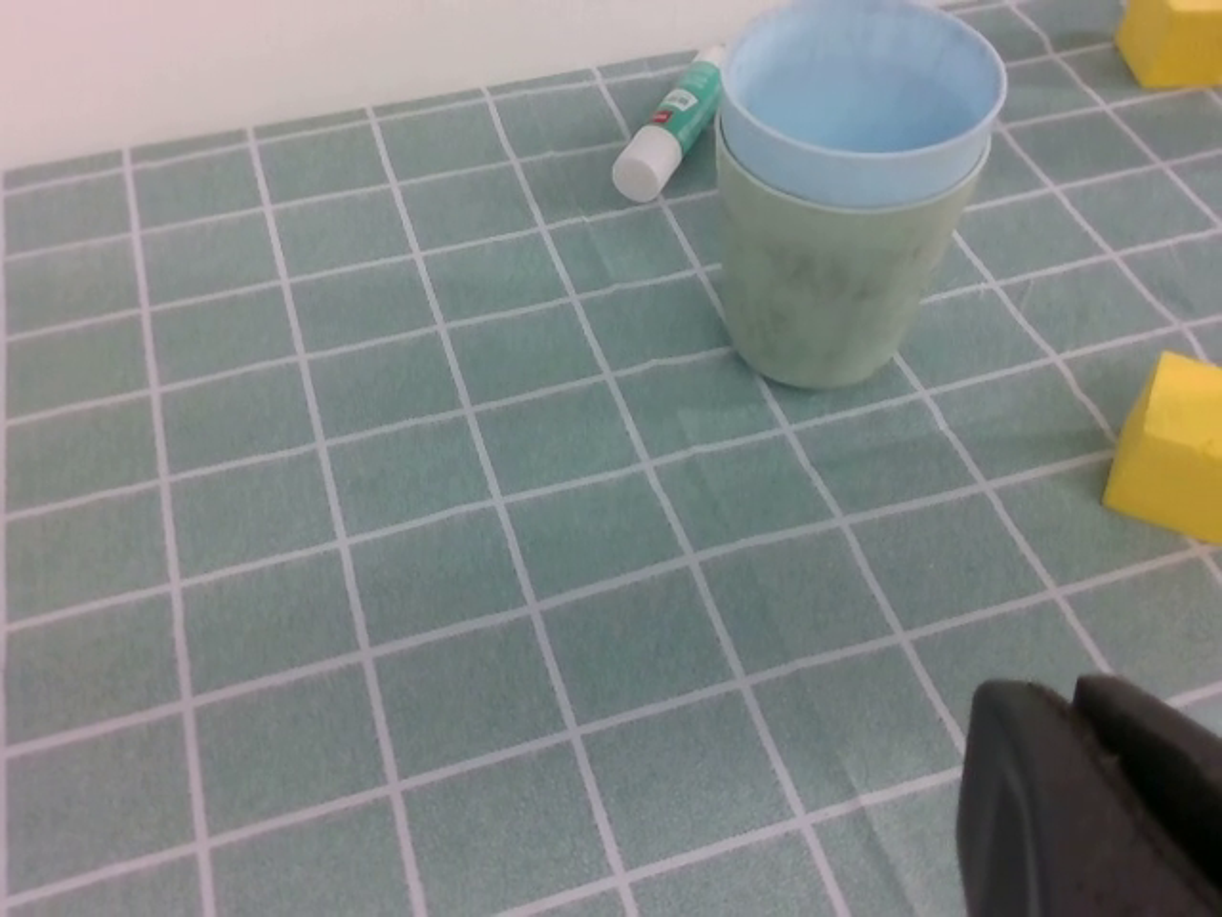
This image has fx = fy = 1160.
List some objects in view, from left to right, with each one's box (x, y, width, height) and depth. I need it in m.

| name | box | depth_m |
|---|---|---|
| green and white tube | [613, 46, 113, 157] | 0.447 |
| green plastic cup | [718, 124, 271, 266] | 0.345 |
| yellow block | [1104, 353, 118, 191] | 0.334 |

